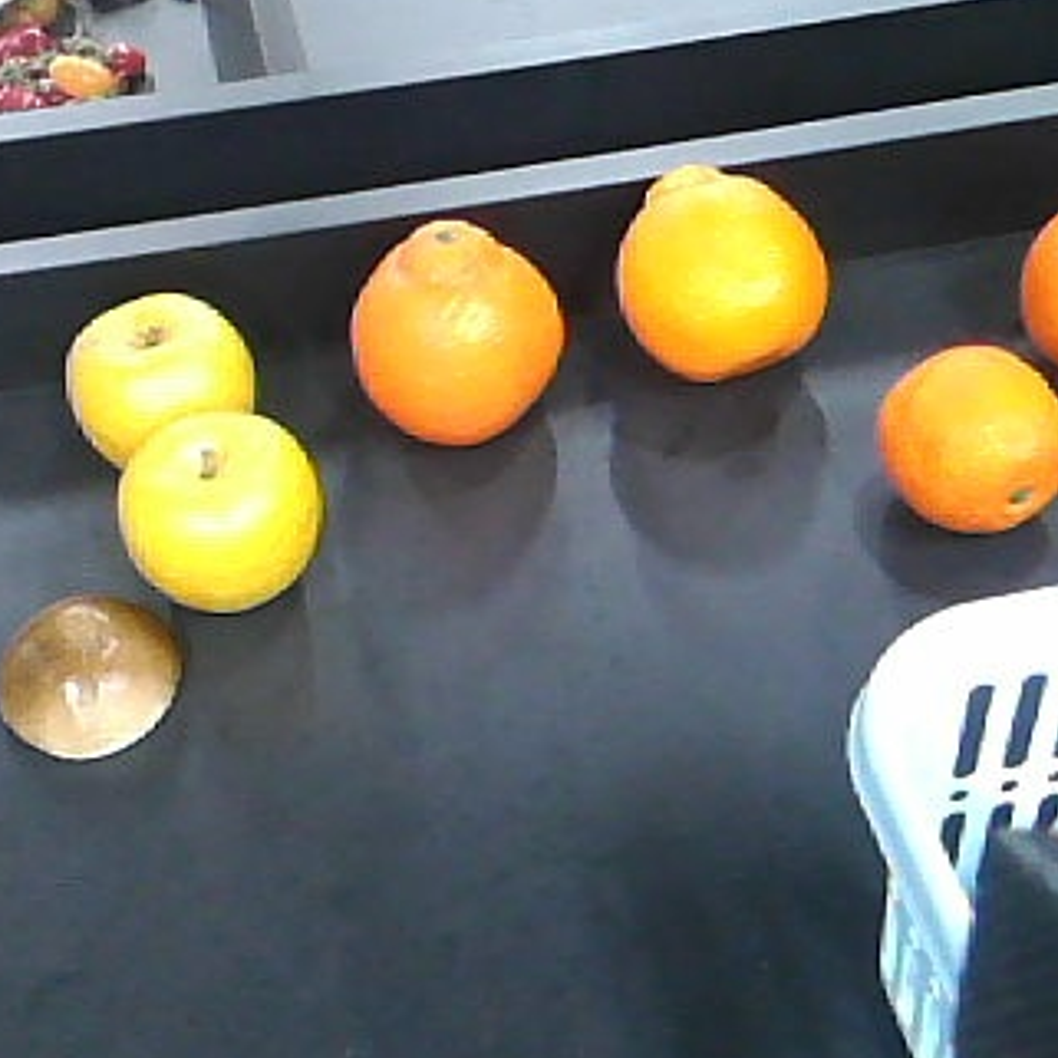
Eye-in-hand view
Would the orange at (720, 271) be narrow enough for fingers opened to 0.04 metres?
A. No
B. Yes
A.
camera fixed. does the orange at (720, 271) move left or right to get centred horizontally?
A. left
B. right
A.
